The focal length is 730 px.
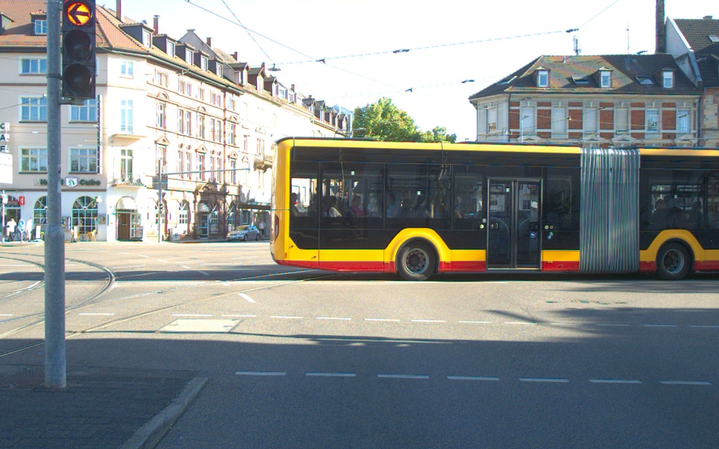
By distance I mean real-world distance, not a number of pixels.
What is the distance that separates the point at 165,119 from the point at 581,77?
34883 millimetres

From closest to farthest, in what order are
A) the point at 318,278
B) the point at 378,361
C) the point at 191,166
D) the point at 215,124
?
1. the point at 378,361
2. the point at 318,278
3. the point at 191,166
4. the point at 215,124

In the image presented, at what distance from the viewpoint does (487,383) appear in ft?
22.5

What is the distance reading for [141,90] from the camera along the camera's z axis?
2300 inches

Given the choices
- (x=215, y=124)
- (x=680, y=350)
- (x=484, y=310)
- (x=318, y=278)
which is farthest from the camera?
(x=215, y=124)

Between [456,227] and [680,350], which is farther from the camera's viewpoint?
[456,227]

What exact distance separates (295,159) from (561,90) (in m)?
45.2

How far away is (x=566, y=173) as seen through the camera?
17.9 m

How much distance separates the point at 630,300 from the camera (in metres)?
13.8

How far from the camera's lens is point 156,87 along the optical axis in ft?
198

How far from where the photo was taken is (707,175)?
18560mm

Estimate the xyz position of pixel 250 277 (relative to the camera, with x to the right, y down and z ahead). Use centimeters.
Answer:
(-252, 118, 1687)

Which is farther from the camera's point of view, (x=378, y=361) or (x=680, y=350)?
(x=680, y=350)

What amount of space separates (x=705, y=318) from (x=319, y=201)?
28.6 feet

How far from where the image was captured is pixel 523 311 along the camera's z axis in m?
12.0

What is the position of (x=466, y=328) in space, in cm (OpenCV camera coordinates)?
(148, 138, 1015)

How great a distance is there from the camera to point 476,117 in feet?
197

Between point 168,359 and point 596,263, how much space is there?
13.2 meters

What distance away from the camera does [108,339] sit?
27.8ft

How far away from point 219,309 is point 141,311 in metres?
1.17

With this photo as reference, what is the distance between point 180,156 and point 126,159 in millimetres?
7813

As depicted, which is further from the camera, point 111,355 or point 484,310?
point 484,310

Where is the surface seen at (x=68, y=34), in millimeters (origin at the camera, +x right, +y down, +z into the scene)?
(-2396, -1496, 5977)
